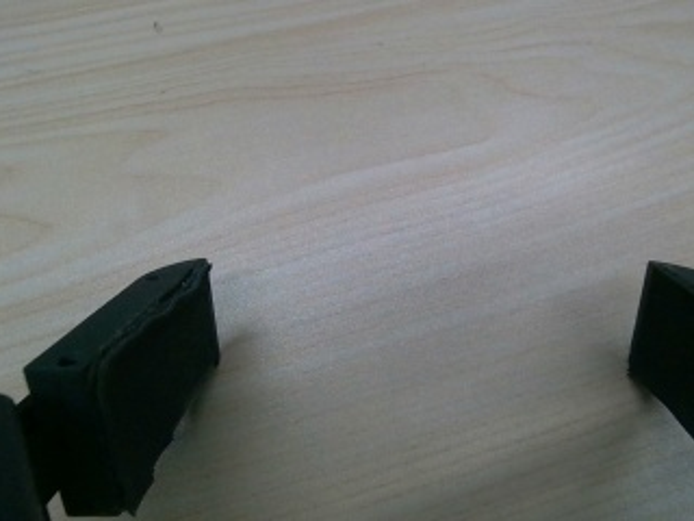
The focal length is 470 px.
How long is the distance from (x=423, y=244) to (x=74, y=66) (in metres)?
0.119

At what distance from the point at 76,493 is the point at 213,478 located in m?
0.030

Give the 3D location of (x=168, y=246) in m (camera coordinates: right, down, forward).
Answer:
(-0.042, -0.003, 0.114)

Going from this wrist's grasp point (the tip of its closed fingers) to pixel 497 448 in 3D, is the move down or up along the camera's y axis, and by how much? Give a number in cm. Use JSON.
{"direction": "down", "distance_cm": 3.0}

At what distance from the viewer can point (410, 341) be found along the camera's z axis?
100 millimetres

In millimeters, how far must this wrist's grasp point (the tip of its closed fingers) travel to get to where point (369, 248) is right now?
16

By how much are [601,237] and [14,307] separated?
0.136m

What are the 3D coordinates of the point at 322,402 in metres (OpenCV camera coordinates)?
(-0.005, 0.029, 0.096)

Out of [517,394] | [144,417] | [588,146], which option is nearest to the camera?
[144,417]

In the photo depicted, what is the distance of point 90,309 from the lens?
0.108 meters

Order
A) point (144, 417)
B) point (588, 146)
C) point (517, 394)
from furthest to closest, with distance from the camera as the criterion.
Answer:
1. point (588, 146)
2. point (517, 394)
3. point (144, 417)

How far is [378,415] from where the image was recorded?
94 mm

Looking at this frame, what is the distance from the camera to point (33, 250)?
116 millimetres

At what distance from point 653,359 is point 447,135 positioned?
0.074 m

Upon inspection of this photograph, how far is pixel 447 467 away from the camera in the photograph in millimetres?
88

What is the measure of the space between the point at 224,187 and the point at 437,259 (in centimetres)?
5.7

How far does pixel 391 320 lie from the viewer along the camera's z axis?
10.2 centimetres

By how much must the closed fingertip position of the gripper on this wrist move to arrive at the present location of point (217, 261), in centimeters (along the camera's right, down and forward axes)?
(-4.8, -0.6, 0.0)

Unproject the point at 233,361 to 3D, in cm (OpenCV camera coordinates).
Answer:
(-2.4, 2.1, 10.1)

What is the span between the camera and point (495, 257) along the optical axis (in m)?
0.108

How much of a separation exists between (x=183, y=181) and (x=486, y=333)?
0.275ft

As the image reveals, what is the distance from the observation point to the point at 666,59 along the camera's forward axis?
0.134 m

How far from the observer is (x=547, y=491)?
8.5 centimetres

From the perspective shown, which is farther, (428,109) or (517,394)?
(428,109)

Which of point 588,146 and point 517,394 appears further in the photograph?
point 588,146

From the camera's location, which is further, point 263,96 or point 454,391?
point 263,96

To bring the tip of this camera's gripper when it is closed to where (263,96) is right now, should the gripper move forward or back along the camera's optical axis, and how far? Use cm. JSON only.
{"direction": "forward", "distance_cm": 2.4}
